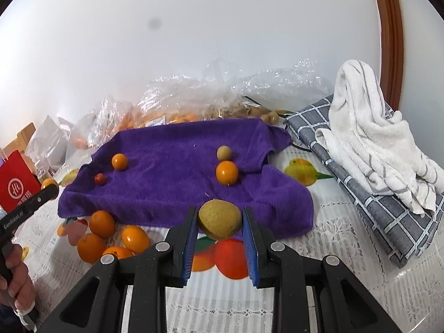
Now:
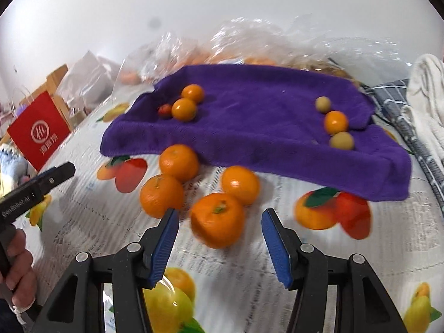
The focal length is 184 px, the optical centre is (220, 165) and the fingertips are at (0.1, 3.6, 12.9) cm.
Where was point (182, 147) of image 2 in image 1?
[102, 212]
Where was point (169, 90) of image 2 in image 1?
[103, 158]
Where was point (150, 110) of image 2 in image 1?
[89, 179]
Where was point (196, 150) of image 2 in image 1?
[113, 213]
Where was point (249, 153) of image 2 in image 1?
[146, 214]
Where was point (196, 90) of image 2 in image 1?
[120, 159]
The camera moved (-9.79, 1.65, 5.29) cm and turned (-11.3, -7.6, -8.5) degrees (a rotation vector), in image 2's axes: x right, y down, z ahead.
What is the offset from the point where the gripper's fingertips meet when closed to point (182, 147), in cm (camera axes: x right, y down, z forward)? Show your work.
In image 1: (102, 212)
Lens distortion: too large to triangulate
Depth ≈ 17.9 cm
Right of the camera = (x - centre x) * depth / focal length = (182 - 220) * 17.9 / 184 = -3.7 cm
Down from the camera = (y - centre y) * depth / focal length = (147 - 165) * 17.9 / 184 = -1.8 cm
Offset = (right, down, depth) - fingertips = (-3.7, -1.8, 17.9) - (0.1, 3.6, 12.9) = (-3.8, -5.4, 5.0) cm
Between the fingers? no
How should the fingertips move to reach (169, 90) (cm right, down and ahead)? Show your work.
In image 1: (103, 158)
Lens distortion: too large to triangulate
Depth ≈ 28.9 cm
Right of the camera ≈ -8.6 cm
Down from the camera ≈ -12.9 cm
Offset = (right, down, depth) - fingertips = (-8.6, -12.9, 28.9) - (0.1, 3.6, 12.9) = (-8.7, -16.5, 16.0) cm
Between the fingers? no
